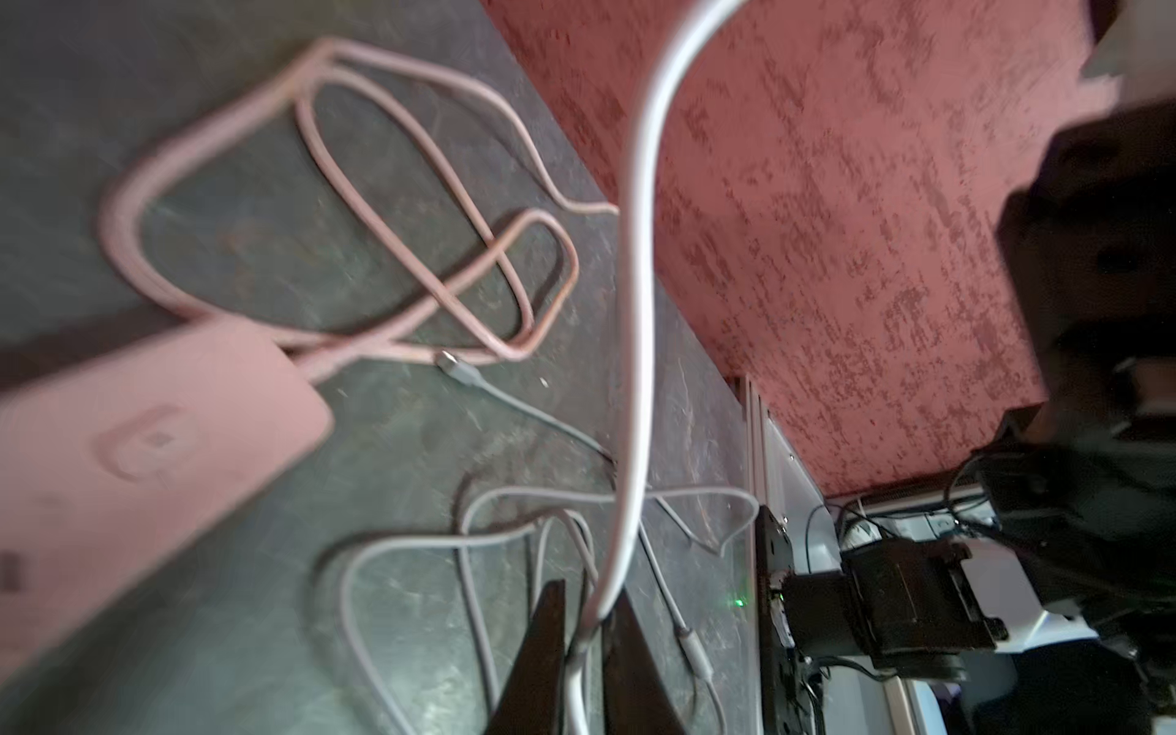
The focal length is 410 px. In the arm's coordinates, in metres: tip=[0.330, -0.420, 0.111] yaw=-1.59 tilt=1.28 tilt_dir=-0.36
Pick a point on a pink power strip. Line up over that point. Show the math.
Pink power strip: at (141, 442)
Going straight down, the gripper lands at: (384, 636)
Error right in the picture ≈ -0.085 m
Error up in the picture ≈ 0.028 m
Picture right, in the arm's axes = (cos(yaw), sin(yaw)) = (cos(-1.59), sin(-1.59)) = (-0.019, -1.000)
Picture up, in the arm's axes = (-sin(yaw), cos(yaw)) = (1.000, -0.019)
Move = error right * picture right + error up * picture up = -0.085 * (-0.019, -1.000) + 0.028 * (1.000, -0.019) = (0.030, 0.084) m
Target = tip + move = (0.330, -0.420) + (0.030, 0.084) = (0.360, -0.336) m
Length of the move = sqrt(0.030^2 + 0.084^2) = 0.089 m
Lined up before moving (within 0.02 m)? 0.089 >= 0.02, so no
